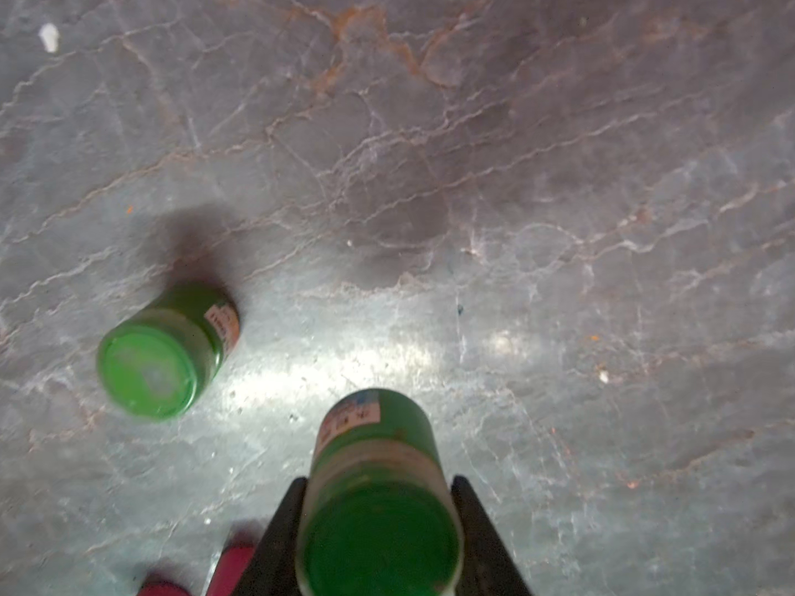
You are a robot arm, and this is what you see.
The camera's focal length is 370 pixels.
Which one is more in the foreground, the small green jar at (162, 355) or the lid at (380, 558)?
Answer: The lid is closer to the camera.
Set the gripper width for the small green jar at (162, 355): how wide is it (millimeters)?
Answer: I'd put it at 31 mm.
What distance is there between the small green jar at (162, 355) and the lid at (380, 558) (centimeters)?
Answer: Around 8.6 cm.
